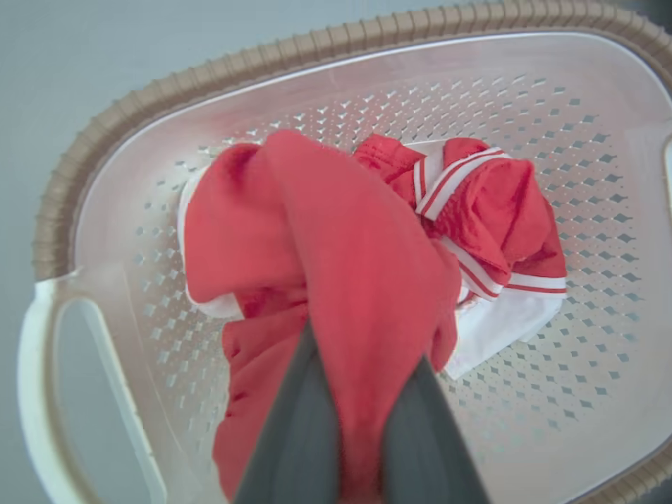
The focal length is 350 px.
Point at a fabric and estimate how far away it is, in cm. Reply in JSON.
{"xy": [467, 188], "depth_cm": 20.8}
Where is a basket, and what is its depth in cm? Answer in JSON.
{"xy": [561, 80], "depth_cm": 18.1}
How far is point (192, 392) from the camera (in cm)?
18.0
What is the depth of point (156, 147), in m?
0.14
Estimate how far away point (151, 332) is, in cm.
16.0
